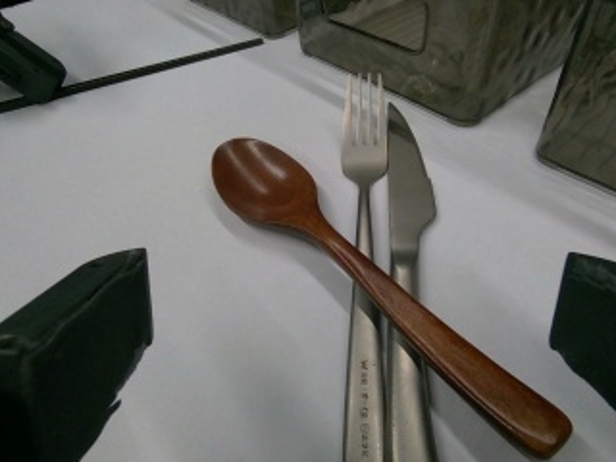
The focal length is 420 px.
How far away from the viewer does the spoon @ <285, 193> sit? It's roughly 18 cm from the lens.
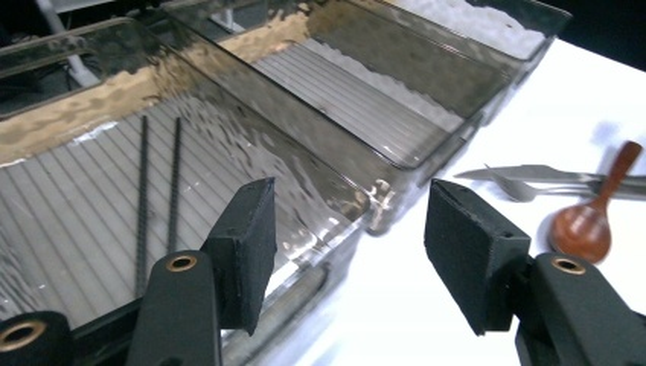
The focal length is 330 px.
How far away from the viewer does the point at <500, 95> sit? It's roughly 26 cm from the lens.
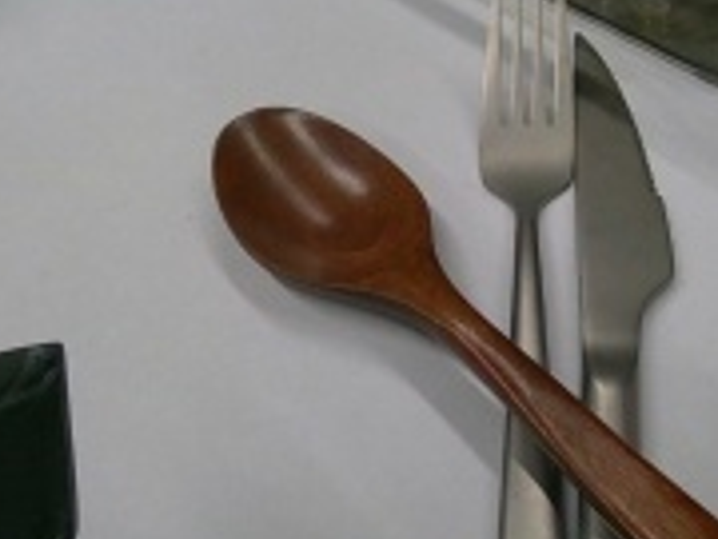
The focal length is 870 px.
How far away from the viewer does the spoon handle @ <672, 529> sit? It's roughly 13 cm from the lens.
